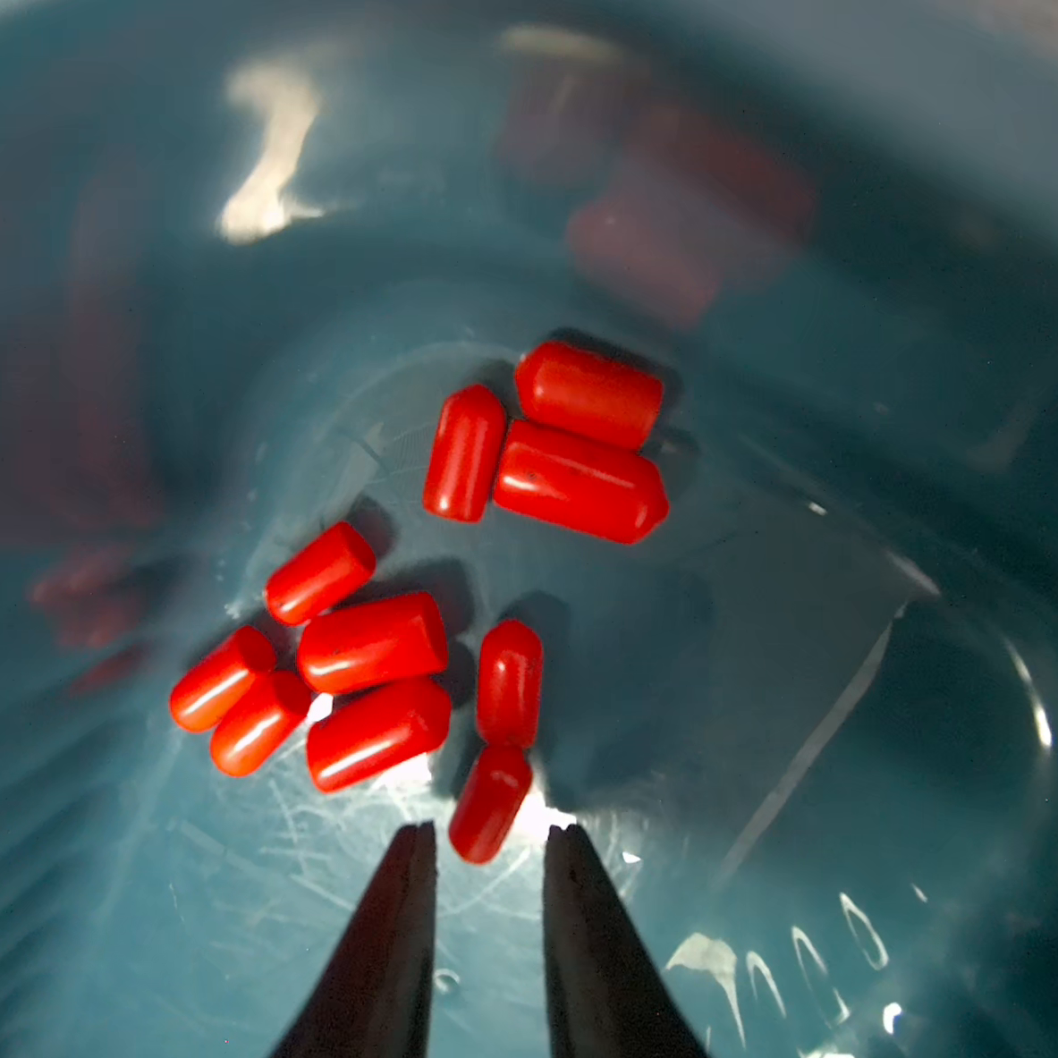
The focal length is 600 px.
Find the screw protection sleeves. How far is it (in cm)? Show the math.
Location: (373, 651)
Edge pixels: (298, 660), (444, 629)
Size in pixels = √((444 − 298)² + (660 − 629)²) = 149 px
Real size ≈ 2.3 cm
Depth = focal length × real size ÷ size in pixels = 600 × 2.3 ÷ 149 = 9.3 cm
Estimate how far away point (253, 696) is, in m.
0.10
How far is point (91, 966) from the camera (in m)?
0.12
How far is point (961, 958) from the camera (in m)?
0.10
